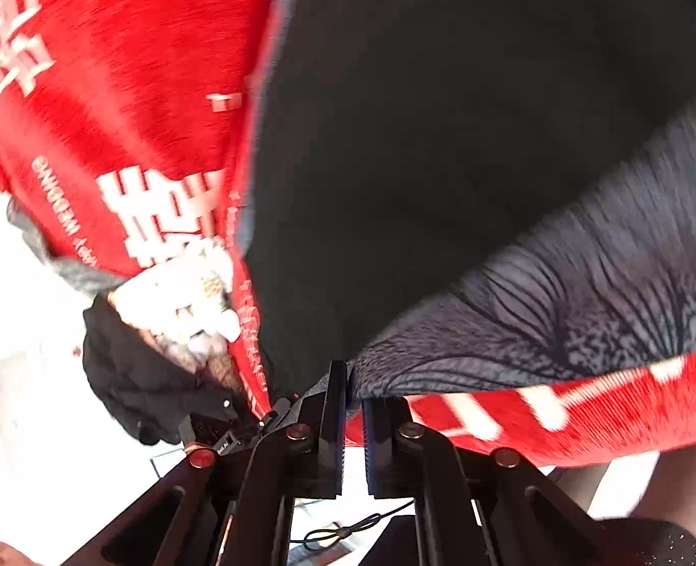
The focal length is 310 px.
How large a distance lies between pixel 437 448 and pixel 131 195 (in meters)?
0.672

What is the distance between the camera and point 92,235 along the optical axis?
0.557 meters

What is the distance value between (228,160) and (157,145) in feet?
0.448

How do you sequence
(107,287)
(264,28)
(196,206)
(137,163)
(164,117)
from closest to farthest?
1. (264,28)
2. (164,117)
3. (137,163)
4. (196,206)
5. (107,287)

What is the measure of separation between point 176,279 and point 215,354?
273 mm

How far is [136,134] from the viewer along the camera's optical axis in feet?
1.246

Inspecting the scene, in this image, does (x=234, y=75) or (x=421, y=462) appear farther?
(x=234, y=75)

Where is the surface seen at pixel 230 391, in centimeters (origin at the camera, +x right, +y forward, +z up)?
(-33.6, 80.9, -30.5)

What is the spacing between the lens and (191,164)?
486 mm

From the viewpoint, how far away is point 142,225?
585 mm

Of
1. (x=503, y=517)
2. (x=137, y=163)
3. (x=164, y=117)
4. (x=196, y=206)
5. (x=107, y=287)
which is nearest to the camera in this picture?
(x=503, y=517)

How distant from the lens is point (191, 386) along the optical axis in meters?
0.776

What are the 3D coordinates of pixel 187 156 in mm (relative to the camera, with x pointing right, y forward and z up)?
(-281, 464, 222)

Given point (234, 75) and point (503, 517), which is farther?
point (234, 75)

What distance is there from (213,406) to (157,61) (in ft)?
2.688

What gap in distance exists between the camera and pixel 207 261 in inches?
26.26

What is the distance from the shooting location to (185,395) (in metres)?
0.751

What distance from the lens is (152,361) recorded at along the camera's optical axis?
2.349 feet

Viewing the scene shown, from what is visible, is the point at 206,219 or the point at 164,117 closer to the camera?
the point at 164,117

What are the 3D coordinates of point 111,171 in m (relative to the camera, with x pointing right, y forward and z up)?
(-0.447, 0.438, 0.211)

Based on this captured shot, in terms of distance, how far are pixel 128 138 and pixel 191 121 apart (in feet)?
0.413

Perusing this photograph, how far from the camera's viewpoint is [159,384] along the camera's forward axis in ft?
2.372

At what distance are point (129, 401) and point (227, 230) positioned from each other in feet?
1.918
